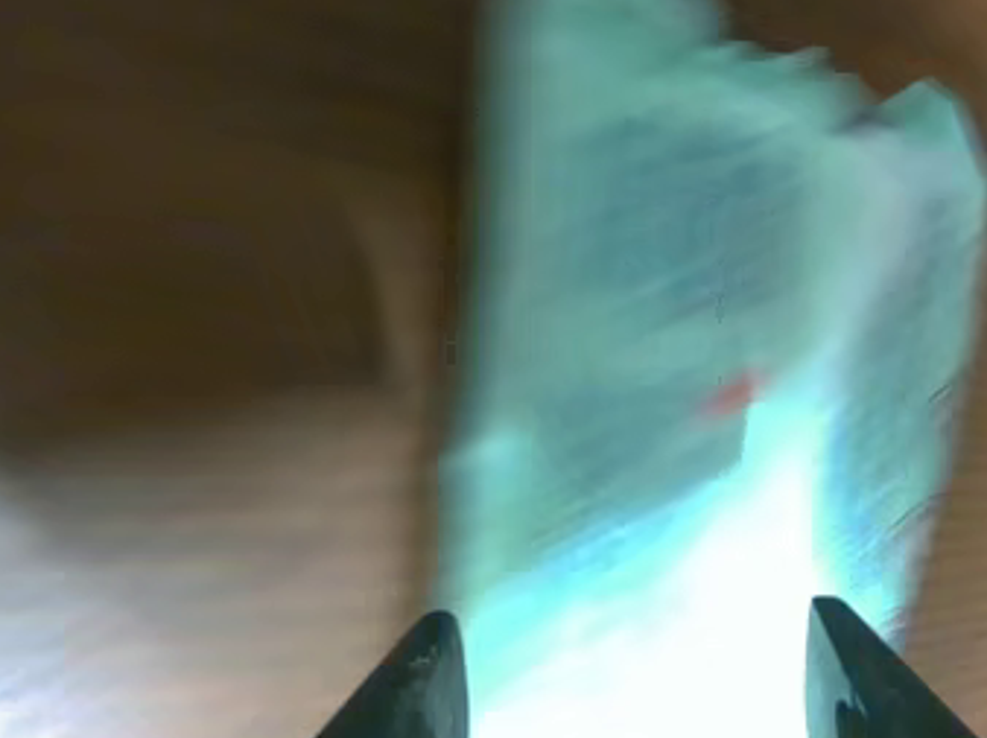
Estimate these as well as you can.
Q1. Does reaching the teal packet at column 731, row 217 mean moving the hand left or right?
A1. right

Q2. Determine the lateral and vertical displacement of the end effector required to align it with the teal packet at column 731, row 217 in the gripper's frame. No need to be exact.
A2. 0.02 m to the right, 0.03 m up

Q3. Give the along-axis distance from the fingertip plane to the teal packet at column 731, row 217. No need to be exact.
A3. around 0.07 m

